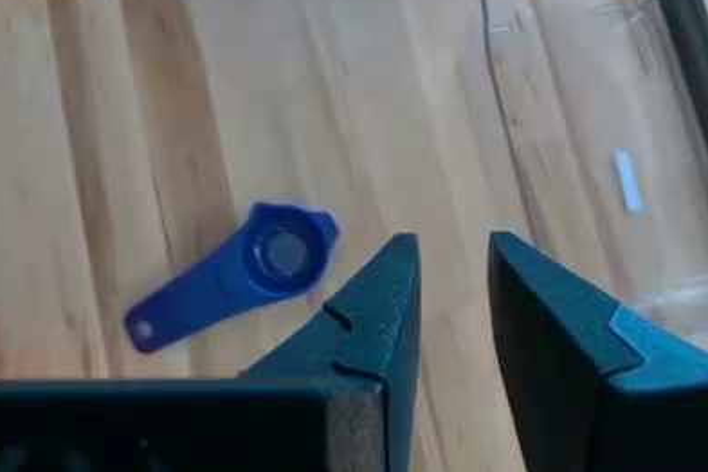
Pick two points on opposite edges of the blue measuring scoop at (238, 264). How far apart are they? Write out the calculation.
Actual size ≈ 12.7 cm
Endpoints: (132, 306), (336, 227)
Size in pixels = √((336 - 132)² + (306 - 227)²) = 219 px
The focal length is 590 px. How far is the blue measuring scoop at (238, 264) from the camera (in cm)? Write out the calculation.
Depth = focal length · actual size / size in pixels = 590 · 12.7 / 219 = 34.2 cm
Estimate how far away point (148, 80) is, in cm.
36.7
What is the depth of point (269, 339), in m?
0.35
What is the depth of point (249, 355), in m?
0.35
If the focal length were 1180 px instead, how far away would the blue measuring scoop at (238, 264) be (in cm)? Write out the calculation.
Depth = focal length · actual size / size in pixels = 1180 · 12.7 / 219 = 68.4 cm
